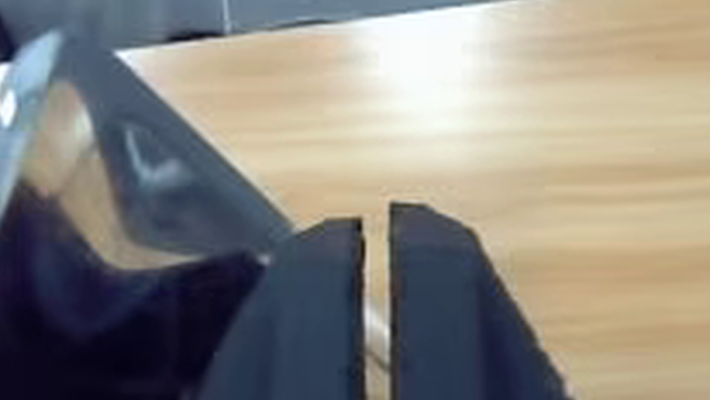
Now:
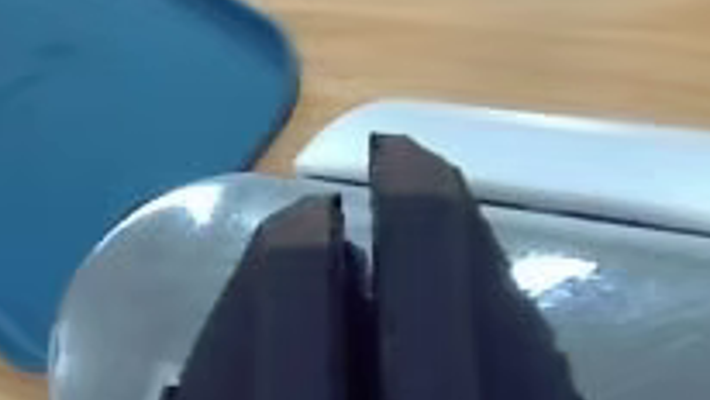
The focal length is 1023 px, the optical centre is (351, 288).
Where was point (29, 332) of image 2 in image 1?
out of view
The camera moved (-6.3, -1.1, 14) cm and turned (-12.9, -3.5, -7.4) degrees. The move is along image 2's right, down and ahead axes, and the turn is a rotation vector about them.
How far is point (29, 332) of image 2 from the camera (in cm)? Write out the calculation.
Same point in image 1: out of view, so can't triangulate
Estimated depth ~ 40.2 cm
